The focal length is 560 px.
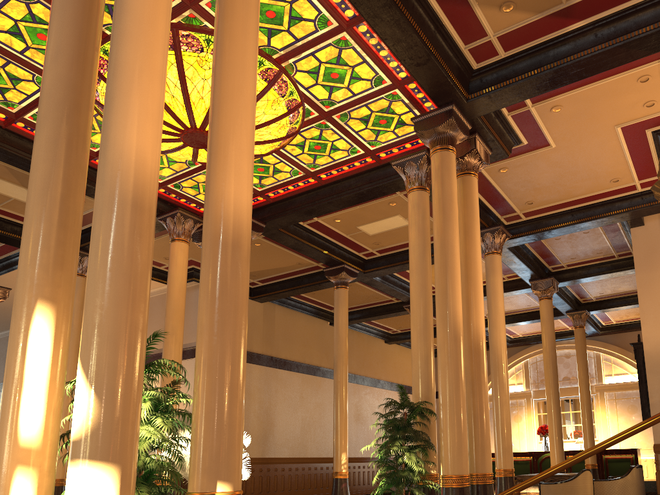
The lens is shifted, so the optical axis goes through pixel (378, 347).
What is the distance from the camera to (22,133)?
28.1ft

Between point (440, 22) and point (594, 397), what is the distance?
18.7 meters

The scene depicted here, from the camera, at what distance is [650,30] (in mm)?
6490

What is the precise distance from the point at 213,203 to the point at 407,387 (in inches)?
800

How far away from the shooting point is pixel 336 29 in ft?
21.9

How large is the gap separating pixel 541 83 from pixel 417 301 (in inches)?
132

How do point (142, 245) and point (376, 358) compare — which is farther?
point (376, 358)

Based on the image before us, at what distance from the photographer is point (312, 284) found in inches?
604

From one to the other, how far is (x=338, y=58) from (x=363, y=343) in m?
14.8

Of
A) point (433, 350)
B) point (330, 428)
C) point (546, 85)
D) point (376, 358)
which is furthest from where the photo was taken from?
point (376, 358)

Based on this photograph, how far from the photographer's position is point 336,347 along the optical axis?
13.6 meters

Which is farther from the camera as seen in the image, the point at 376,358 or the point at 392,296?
the point at 376,358

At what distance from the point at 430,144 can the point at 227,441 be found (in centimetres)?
576

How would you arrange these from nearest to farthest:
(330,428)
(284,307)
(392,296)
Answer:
1. (392,296)
2. (284,307)
3. (330,428)

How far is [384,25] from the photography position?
6293 mm

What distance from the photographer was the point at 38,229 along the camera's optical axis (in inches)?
146

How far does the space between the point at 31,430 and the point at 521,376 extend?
22.3 metres

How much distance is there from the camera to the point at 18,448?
11.2 ft

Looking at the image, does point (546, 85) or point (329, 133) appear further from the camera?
point (329, 133)

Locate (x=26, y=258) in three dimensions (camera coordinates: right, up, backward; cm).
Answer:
(-229, 58, -368)

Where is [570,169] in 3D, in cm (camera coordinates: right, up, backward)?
(351, 321, -1013)

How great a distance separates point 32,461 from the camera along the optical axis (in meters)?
3.45

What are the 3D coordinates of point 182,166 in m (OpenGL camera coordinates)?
(-3.35, 3.12, -9.67)
